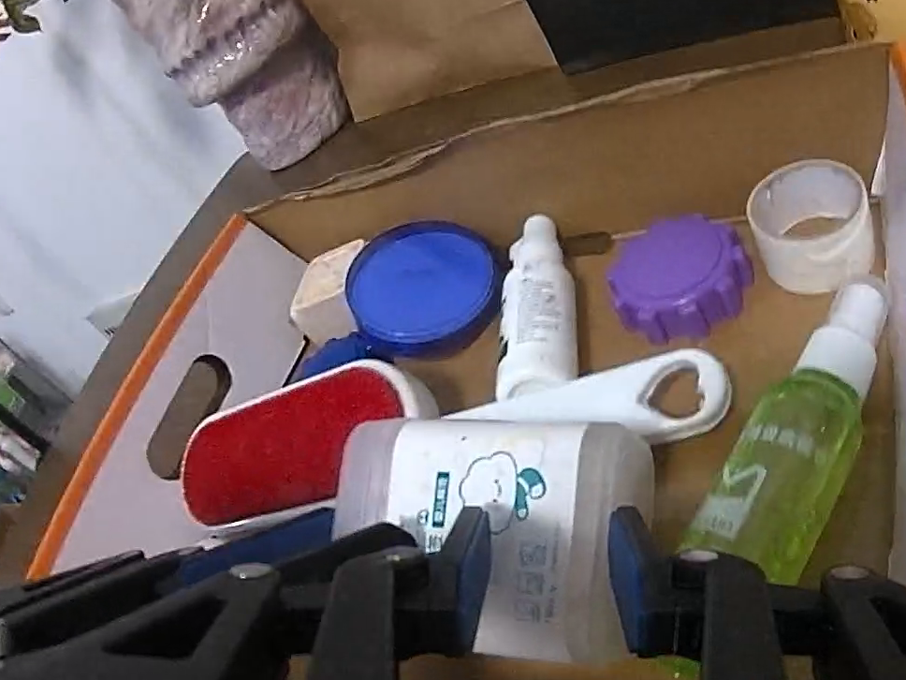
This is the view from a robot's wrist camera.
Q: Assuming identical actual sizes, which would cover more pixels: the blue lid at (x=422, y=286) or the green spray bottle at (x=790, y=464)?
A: the green spray bottle
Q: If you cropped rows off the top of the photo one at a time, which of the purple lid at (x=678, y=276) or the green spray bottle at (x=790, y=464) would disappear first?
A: the purple lid
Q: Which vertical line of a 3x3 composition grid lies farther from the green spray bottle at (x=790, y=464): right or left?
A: left
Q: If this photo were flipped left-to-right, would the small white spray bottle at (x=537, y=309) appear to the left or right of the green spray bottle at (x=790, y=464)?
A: right
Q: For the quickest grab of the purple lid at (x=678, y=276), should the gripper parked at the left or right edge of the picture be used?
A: right
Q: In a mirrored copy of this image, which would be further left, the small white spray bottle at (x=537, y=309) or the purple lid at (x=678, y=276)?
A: the purple lid
